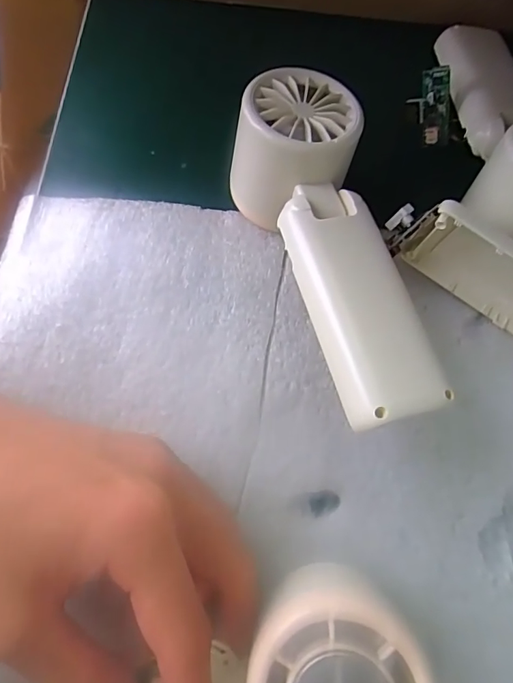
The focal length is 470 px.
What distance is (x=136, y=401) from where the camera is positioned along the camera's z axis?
21.4cm

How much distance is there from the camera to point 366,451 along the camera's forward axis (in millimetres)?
210

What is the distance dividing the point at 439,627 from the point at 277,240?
186 mm

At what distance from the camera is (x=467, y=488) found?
20.8 centimetres

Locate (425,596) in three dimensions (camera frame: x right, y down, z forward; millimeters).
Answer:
(70, 105, 194)

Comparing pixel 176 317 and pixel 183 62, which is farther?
pixel 183 62

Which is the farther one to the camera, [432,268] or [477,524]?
[432,268]

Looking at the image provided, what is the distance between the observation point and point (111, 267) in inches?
9.17

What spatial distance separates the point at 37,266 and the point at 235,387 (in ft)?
0.385

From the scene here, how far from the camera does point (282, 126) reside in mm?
200

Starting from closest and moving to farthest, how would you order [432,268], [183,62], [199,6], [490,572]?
[490,572] → [432,268] → [199,6] → [183,62]

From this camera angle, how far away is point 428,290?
0.232 metres

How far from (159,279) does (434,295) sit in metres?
0.135

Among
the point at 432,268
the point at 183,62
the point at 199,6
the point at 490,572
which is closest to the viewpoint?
the point at 490,572

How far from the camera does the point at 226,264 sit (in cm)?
23.2

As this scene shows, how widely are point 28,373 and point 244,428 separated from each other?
0.332ft

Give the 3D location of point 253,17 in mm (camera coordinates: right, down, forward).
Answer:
(-2, -208, 302)

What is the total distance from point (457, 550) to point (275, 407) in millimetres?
98

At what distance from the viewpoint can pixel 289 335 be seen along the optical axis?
8.80 inches

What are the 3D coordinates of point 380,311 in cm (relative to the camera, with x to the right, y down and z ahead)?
(5.0, -1.2, 18.8)

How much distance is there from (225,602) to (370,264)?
0.140 metres

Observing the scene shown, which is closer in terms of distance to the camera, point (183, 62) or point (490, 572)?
point (490, 572)

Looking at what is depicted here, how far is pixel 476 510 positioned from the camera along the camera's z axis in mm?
206
